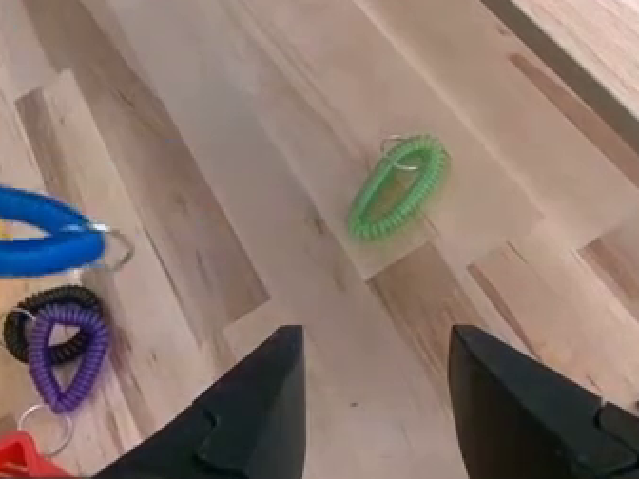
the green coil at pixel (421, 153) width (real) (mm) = 31
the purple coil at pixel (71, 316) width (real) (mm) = 36
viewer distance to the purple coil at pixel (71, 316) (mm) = 312
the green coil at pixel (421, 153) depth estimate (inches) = 12.9
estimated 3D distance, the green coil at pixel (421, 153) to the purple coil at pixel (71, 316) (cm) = 19.9
